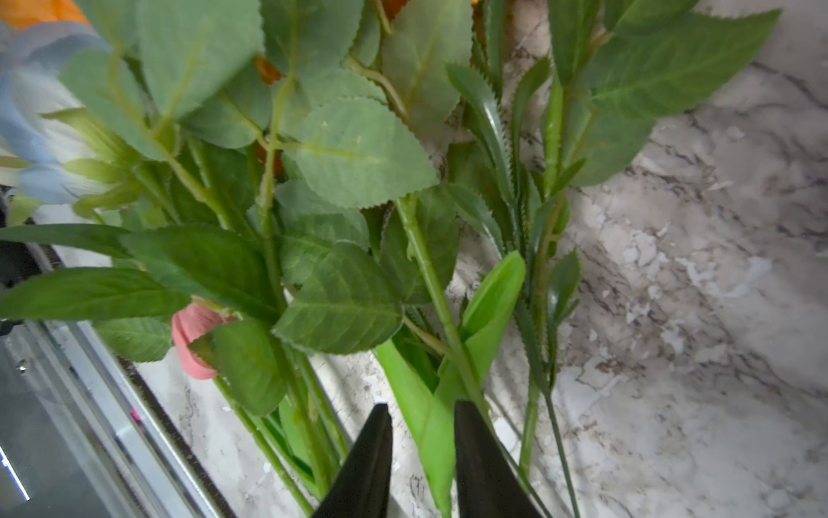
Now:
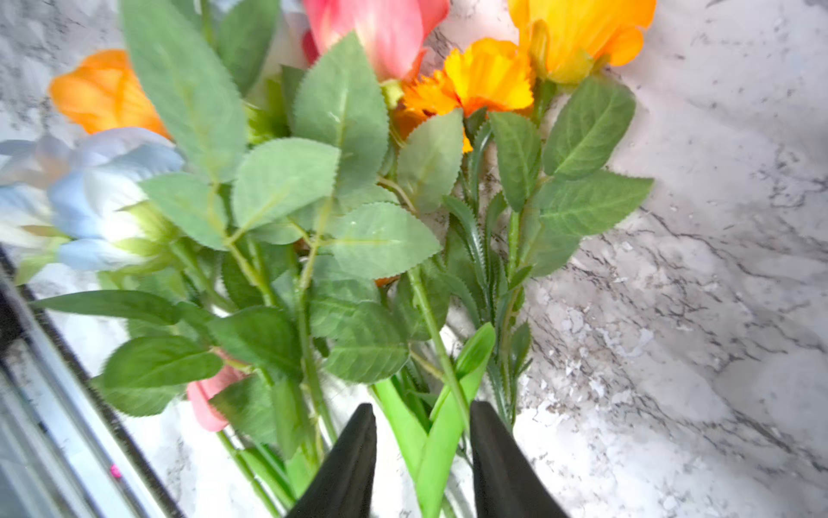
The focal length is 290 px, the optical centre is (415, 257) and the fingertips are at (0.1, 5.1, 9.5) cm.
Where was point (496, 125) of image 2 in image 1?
out of view
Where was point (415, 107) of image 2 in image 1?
out of view
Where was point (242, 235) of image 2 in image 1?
[166, 127]
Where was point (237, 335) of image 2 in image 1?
[168, 257]
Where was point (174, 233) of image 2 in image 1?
[133, 154]
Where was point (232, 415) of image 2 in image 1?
[216, 363]
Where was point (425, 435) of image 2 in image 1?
[429, 394]
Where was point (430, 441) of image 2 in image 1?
[435, 404]
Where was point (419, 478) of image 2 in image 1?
[424, 446]
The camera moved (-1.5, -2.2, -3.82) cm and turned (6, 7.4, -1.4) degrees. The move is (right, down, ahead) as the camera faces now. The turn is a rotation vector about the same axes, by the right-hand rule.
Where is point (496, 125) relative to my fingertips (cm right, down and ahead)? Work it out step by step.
In image 1: out of view, so can't triangulate
Estimated depth ≈ 13.3 cm
Right of the camera ≈ 3.7 cm
Down from the camera ≈ -5.6 cm
From the fingertips = (right, down, depth) - fingertips = (3.7, -5.6, 13.3) - (0.1, 5.1, 9.5) = (3.6, -10.7, 3.8) cm
Between the fingers? no
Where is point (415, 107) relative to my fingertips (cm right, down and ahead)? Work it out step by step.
In image 1: out of view, so can't triangulate
Estimated depth ≈ 13.2 cm
Right of the camera ≈ 0.0 cm
Down from the camera ≈ -6.4 cm
From the fingertips = (right, down, depth) - fingertips = (0.0, -6.4, 13.2) - (0.1, 5.1, 9.5) = (-0.1, -11.5, 3.7) cm
Between the fingers? no
